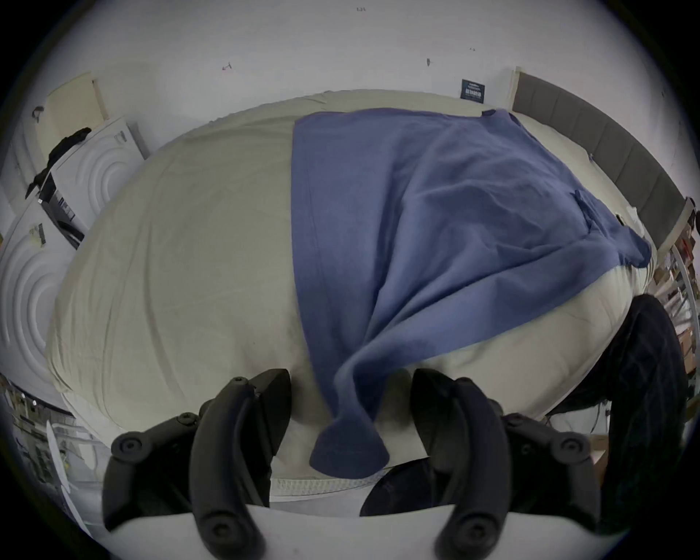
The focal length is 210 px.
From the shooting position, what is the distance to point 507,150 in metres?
0.272

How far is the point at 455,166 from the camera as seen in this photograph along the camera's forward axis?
21.8 centimetres

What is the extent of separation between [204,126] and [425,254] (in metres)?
1.046

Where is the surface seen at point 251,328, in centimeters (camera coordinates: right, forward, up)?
(-6.8, 13.0, -3.3)

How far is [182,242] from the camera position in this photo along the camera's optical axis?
17.8 centimetres

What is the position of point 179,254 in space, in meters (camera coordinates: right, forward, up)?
(-0.180, 0.169, 0.028)

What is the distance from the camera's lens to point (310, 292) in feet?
0.465

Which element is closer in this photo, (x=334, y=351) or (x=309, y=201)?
(x=334, y=351)

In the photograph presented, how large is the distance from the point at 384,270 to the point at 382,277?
0.011 meters

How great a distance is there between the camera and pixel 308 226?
173 millimetres

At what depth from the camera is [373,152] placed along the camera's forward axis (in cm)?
23.5

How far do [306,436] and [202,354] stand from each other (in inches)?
3.63

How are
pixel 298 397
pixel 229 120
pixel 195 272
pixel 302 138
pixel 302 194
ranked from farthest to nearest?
1. pixel 229 120
2. pixel 302 138
3. pixel 302 194
4. pixel 195 272
5. pixel 298 397

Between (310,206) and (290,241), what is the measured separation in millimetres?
45

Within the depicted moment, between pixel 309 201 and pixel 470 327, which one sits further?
pixel 309 201

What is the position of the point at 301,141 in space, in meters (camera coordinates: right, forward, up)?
(-0.075, 0.267, 0.215)

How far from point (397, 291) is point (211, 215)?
0.707 ft

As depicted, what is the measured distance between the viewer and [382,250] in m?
0.175

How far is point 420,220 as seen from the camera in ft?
0.600

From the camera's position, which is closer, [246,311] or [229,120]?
[246,311]

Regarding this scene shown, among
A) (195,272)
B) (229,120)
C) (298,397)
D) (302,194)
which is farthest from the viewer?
(229,120)

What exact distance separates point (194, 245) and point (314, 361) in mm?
171

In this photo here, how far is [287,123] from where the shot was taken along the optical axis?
0.336 meters
